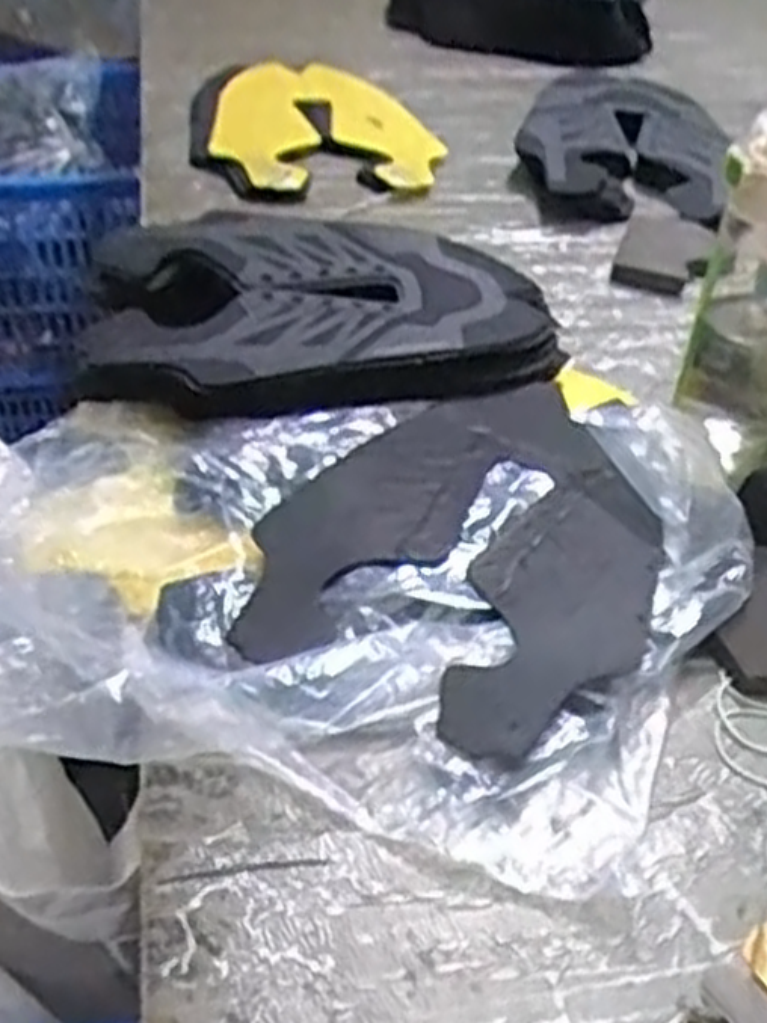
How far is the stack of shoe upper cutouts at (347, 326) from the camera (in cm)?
80.7
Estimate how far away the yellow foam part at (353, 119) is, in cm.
115.4
